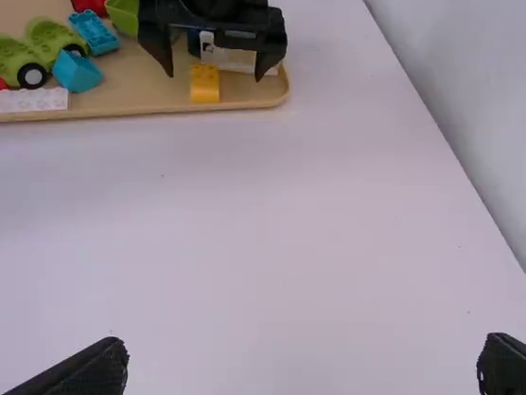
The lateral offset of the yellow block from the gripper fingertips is 12 centimeters to the left.
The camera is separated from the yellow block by 43 centimeters.
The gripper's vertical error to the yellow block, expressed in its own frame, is 4 centimeters up.
